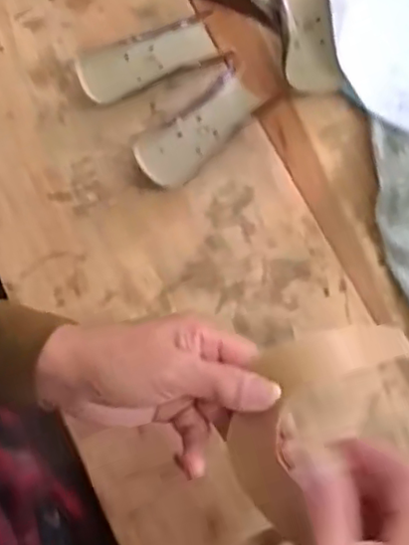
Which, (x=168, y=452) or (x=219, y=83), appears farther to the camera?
(x=219, y=83)

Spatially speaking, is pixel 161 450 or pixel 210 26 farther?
pixel 210 26

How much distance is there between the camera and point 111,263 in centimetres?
46.5

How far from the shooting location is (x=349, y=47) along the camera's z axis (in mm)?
472

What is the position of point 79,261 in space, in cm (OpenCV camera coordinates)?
(-9.5, -0.9, 46.3)

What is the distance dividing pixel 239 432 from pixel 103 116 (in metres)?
0.277

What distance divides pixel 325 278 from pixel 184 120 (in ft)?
0.529

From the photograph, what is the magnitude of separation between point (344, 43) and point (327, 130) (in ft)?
0.212

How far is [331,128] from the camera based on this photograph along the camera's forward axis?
0.490m

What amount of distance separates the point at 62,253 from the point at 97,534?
0.218 meters

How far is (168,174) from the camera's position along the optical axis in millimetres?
471

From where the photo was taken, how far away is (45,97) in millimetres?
492

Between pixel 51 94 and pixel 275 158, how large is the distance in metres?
0.186

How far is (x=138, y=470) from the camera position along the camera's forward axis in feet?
1.423

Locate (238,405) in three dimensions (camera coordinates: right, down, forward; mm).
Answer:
(18, 70, 324)

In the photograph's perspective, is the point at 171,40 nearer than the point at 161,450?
No

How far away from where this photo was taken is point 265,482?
330 millimetres

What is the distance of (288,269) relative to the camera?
0.464 meters

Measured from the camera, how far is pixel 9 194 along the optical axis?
18.67 inches

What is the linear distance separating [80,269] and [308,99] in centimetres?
22.2

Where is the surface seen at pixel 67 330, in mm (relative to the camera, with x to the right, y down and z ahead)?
(-76, 32, 338)
